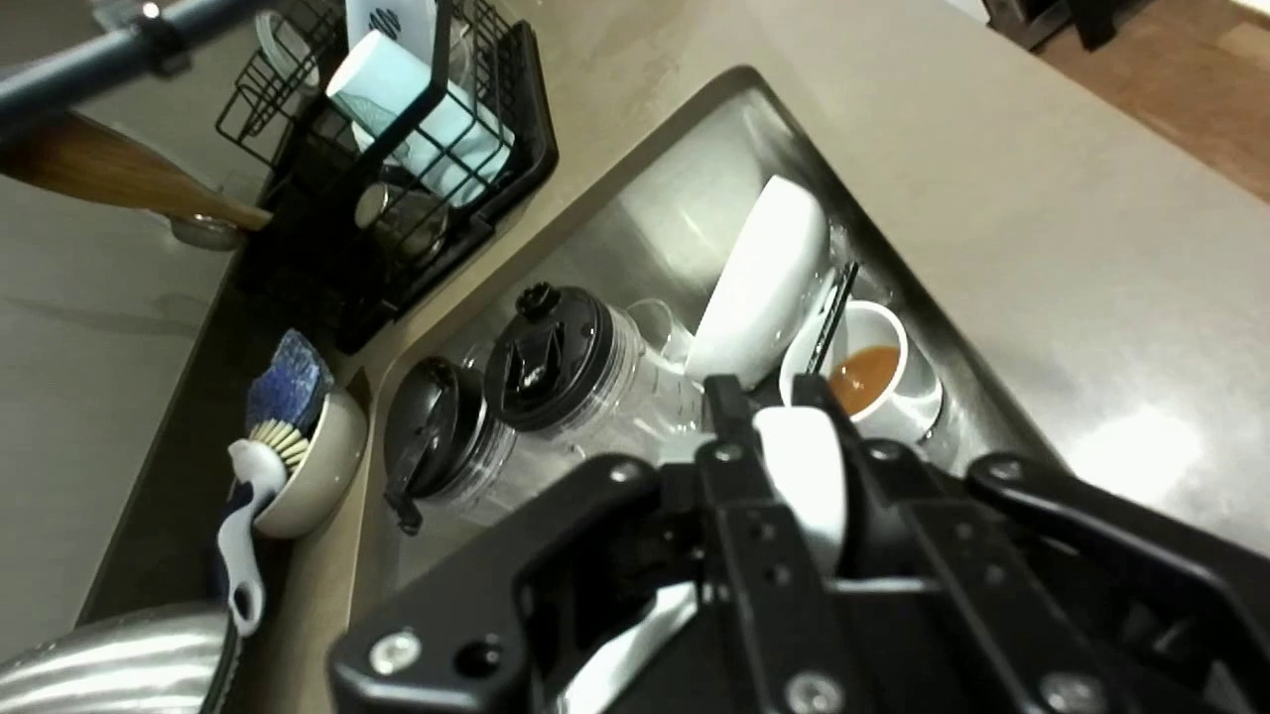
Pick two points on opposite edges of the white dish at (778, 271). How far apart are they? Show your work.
Physical size: about 6.9 cm
Opposite edges: (723, 271), (811, 312)
Apparent size = sqrt((811 - 723)^2 + (312 - 271)^2) = 97 px
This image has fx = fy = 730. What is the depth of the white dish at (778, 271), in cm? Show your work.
Distance = focal length * physical size / apparent size = 730 * 6.9 / 97 = 51.9 cm
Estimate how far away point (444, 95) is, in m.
0.53
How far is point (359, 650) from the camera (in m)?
0.09
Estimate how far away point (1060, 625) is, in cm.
7.9
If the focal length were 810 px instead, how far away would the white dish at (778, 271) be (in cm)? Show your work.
Distance = focal length * physical size / apparent size = 810 * 6.9 / 97 = 57.6 cm
